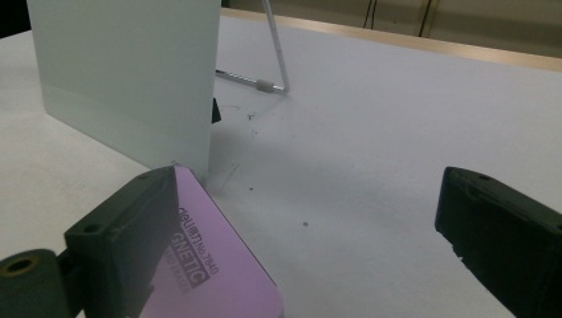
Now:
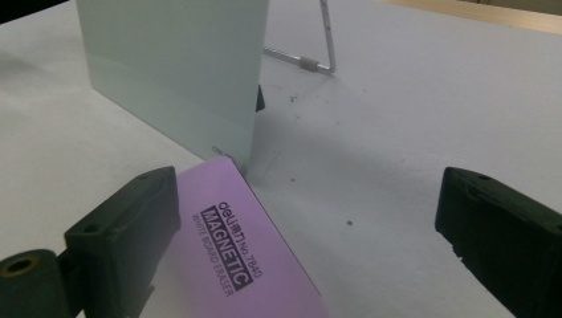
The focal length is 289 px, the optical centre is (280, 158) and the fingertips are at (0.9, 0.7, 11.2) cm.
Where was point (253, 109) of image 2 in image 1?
[209, 121]
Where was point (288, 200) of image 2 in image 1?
[246, 207]
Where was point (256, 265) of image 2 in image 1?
[213, 263]
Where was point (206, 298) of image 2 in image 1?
[162, 299]
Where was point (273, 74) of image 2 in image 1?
[231, 96]
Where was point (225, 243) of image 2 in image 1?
[183, 245]
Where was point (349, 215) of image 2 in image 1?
[305, 217]
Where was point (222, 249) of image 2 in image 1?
[179, 251]
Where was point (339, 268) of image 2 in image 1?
[297, 265]
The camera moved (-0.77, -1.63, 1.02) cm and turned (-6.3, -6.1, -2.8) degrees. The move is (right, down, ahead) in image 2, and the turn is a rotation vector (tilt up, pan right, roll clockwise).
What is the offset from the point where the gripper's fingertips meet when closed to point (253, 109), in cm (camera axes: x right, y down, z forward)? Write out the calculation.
Same point in image 1: (209, 121)
Lens distortion: small
Corrected for the turn = (209, 121) rotated by (6.3, 6.1, 2.8) degrees = (242, 86)
Shift in y = 86 - 109 = -23 px
Pixels from centre = 86 - 158 = -72 px
Depth = (focal length · move down - pixels from centre · move ahead) / shift = (289 · (-1.63) - (-72) · 1.02) / (-23) = (-471.07 - (-73.44)) / (-23) = -397.63 / (-23) = 17.3 cm
Right of the camera = (x - centre x) · depth / focal length = (253 - 280) · 17.3 / 289 = -1.6 cm
Down from the camera = (y - centre y) · depth / focal length = (109 - 158) · 17.3 / 289 = -2.9 cm
From the fingertips = (right, down, depth) - fingertips = (-1.6, -2.9, 17.3) - (0.9, 0.7, 11.2) = (-2.5, -3.6, 6.1) cm
Would the fingertips close on that exact spot? no
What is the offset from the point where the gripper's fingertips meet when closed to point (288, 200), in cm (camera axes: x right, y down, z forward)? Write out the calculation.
Same point in image 1: (246, 207)
Lens distortion: small
Corrected for the turn = (246, 207) rotated by (6.3, 6.1, 2.8) degrees = (276, 174)
Shift in y = 174 - 200 = -26 px
Pixels from centre = 174 - 158 = 16 px
Depth = (focal length · move down - pixels from centre · move ahead) / shift = (289 · (-1.63) - 16 · 1.02) / (-26) = (-471.07 - 16.32) / (-26) = -487.39 / (-26) = 18.7 cm
Right of the camera = (x - centre x) · depth / focal length = (288 - 280) · 18.7 / 289 = 0.5 cm
Down from the camera = (y - centre y) · depth / focal length = (200 - 158) · 18.7 / 289 = 2.7 cm
From the fingertips = (right, down, depth) - fingertips = (0.5, 2.7, 18.7) - (0.9, 0.7, 11.2) = (-0.4, 2.0, 7.5) cm
Would the fingertips close on that exact spot? no
